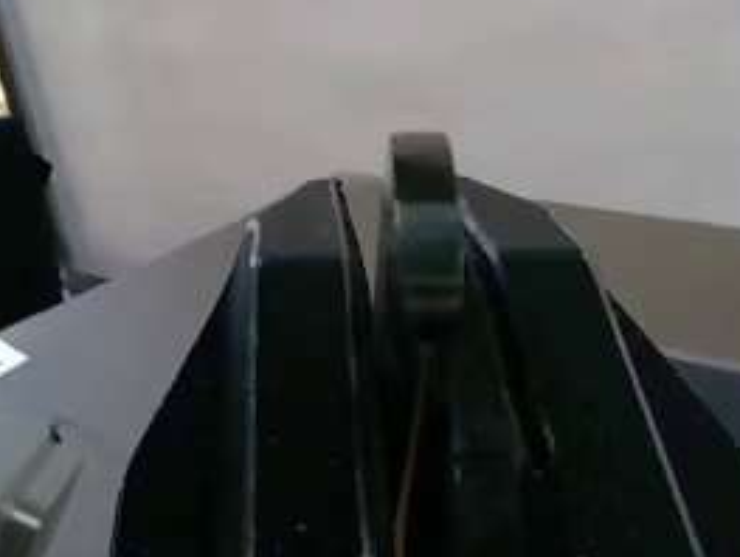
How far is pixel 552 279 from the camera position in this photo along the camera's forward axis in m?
0.08

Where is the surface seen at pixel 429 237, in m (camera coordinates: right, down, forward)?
(0.004, -0.003, 0.072)

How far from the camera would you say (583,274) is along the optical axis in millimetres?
78

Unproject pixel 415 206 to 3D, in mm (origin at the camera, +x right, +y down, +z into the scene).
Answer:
(3, -5, 75)

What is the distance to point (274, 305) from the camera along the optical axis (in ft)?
0.24

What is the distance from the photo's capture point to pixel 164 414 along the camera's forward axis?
70 millimetres

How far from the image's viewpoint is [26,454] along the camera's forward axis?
0.35 metres

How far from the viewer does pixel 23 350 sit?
80.7cm

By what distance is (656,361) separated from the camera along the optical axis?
73 millimetres

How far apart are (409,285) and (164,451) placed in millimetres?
18

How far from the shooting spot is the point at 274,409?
0.07 metres

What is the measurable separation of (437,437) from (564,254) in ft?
0.06

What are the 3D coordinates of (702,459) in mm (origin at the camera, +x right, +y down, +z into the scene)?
(19, 10, 68)

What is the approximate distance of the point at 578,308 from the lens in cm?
7.5
